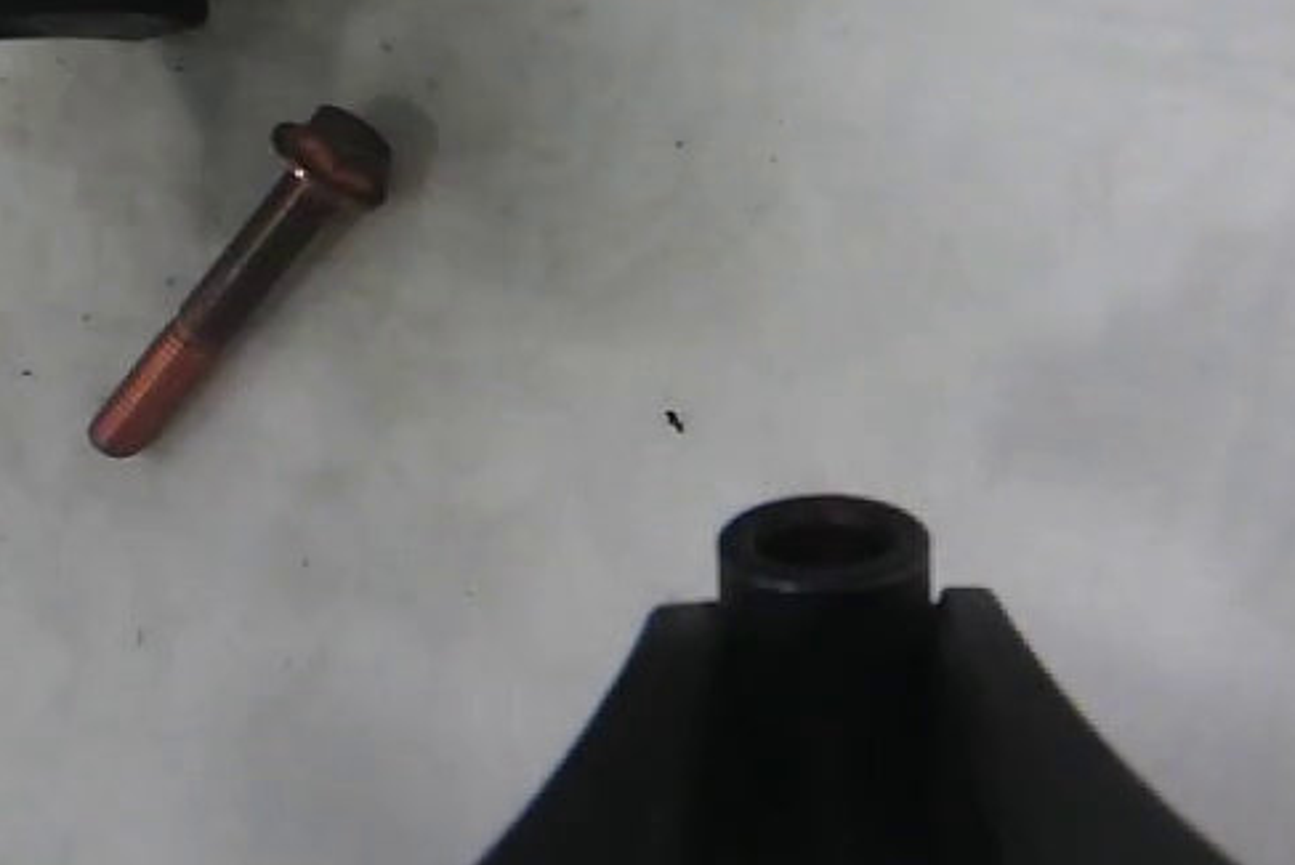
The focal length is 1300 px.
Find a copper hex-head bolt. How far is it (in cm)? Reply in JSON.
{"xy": [336, 155], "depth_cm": 21.4}
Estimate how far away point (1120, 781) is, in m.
0.08
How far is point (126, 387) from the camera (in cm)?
22.8
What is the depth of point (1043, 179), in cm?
20.1
